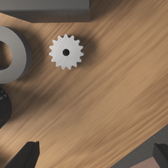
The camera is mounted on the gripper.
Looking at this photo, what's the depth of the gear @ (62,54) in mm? 165
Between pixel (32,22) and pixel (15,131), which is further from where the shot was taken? pixel (15,131)
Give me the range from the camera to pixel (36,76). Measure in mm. 192
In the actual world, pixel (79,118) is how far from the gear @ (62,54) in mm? 86
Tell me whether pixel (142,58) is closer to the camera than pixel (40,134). Yes
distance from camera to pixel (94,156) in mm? 217
